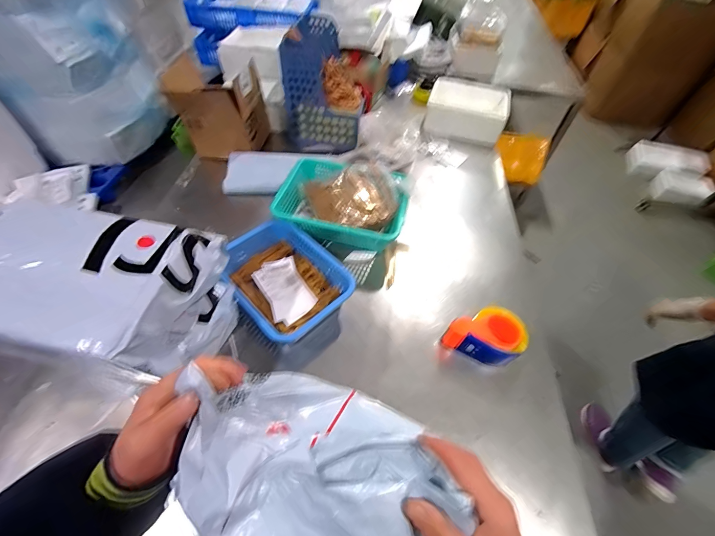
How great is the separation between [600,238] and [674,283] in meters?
0.408

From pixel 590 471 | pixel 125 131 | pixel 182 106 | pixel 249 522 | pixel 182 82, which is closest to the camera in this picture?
pixel 249 522

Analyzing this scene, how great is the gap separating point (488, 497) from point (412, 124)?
3.582 feet

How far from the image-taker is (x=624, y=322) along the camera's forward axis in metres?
1.295

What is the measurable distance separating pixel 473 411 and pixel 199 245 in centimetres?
61.5

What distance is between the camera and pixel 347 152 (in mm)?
1113

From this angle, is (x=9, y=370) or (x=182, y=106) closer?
(x=182, y=106)

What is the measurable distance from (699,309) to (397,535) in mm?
905

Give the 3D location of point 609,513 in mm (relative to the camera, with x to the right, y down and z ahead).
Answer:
(871, 848, 1128)

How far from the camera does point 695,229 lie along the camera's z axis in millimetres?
1828

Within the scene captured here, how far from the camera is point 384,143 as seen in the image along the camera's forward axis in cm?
110.6

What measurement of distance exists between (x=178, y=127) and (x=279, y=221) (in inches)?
59.46

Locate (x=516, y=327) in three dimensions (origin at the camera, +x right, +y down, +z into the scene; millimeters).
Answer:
(333, 125, 683)

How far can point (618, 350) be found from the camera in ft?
4.246

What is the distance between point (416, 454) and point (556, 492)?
1.501ft

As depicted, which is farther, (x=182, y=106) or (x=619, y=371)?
(x=619, y=371)

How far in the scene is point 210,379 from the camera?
28.1 centimetres

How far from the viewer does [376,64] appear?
4.431 ft

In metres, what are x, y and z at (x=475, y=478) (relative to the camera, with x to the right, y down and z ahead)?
(0.101, 0.179, 0.278)

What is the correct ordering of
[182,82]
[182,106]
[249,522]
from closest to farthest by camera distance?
[249,522]
[182,106]
[182,82]

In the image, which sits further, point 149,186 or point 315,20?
point 149,186

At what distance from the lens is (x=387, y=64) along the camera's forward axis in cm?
137.4

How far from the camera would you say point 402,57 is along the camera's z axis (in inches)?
54.72
